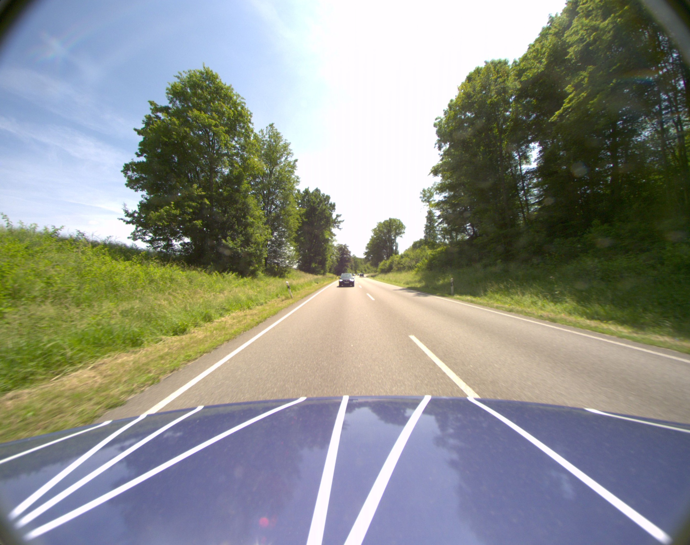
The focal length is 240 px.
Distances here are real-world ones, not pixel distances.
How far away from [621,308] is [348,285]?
811 inches

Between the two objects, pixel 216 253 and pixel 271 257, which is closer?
pixel 216 253

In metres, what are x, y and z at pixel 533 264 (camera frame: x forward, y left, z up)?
(18.19, -14.08, 0.80)

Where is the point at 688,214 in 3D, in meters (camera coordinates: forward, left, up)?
(12.09, -17.08, 3.01)

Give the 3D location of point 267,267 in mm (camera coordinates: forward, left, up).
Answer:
(26690, 8640, 846)

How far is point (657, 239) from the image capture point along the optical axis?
1098 centimetres

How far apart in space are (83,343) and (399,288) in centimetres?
2098

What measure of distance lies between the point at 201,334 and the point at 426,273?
3212 centimetres

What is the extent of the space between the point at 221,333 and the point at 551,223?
26.7 m

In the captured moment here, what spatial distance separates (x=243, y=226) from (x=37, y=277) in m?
17.2

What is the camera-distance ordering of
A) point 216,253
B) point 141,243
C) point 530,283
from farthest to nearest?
point 216,253 > point 141,243 > point 530,283

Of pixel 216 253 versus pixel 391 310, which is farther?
pixel 216 253

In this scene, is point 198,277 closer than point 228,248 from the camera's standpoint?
Yes

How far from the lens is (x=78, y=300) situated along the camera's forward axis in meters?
6.60

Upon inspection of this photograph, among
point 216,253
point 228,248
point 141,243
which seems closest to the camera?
point 141,243

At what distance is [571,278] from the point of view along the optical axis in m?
13.0

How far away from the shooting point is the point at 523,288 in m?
14.4

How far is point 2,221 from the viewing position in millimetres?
10589

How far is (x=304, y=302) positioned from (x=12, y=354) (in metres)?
10.5

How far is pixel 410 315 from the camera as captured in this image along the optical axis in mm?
9147

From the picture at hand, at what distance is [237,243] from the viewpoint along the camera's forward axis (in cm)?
2100

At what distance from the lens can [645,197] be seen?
17500mm

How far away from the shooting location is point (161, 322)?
694 centimetres
